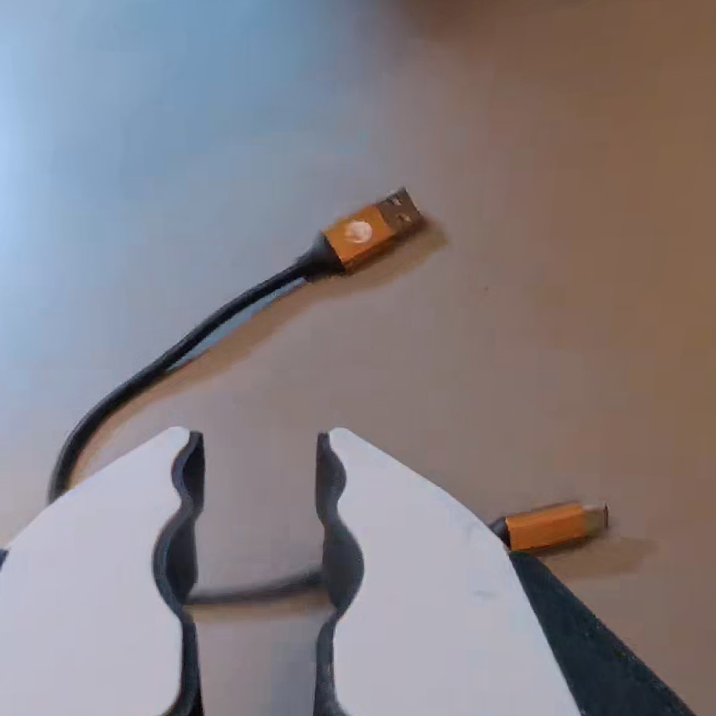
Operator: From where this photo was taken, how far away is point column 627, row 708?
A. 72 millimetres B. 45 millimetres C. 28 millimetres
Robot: A. 72 millimetres
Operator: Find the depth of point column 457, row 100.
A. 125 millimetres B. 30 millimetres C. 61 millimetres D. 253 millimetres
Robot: D. 253 millimetres
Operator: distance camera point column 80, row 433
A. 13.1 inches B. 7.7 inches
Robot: B. 7.7 inches
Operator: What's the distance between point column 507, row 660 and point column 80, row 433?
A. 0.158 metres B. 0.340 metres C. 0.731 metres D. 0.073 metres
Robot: A. 0.158 metres
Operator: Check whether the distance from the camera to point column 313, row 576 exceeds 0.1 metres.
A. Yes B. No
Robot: A. Yes
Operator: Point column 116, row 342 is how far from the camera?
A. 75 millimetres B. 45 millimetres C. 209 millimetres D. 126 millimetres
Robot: C. 209 millimetres
